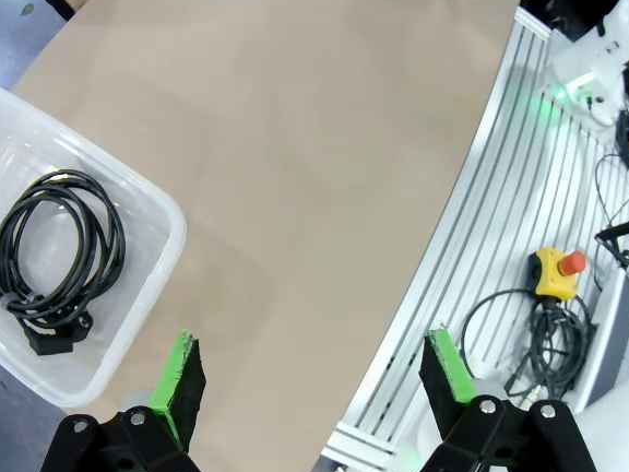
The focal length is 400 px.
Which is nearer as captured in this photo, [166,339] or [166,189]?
[166,339]

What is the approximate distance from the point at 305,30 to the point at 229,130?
0.184m

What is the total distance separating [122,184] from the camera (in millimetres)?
314

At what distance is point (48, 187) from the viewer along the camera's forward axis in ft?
1.176

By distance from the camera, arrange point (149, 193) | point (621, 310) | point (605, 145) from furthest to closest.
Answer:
1. point (605, 145)
2. point (621, 310)
3. point (149, 193)

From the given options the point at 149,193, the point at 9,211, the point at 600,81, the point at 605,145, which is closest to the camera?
the point at 149,193

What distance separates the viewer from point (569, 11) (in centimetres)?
158.7

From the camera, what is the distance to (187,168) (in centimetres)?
43.0

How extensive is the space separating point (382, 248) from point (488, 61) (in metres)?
0.353

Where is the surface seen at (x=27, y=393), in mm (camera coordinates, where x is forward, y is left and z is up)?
(1078, 1031, -565)

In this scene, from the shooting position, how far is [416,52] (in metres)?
0.511

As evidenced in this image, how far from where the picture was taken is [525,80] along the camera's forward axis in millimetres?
723

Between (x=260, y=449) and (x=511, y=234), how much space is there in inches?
21.18

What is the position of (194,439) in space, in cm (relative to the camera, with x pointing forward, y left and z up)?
(37.1, 12.7, -21.7)

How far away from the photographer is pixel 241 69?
46.5 cm

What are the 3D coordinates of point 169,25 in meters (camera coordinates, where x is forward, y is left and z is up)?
(0.463, 0.196, 0.287)

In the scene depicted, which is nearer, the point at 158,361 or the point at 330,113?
the point at 158,361

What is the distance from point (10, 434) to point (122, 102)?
140.7cm

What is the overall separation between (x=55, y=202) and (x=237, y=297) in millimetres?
243

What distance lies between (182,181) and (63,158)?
14.6 cm

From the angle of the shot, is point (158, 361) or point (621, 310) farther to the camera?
point (621, 310)

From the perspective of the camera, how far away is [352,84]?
0.483m

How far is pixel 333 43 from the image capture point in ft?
1.616
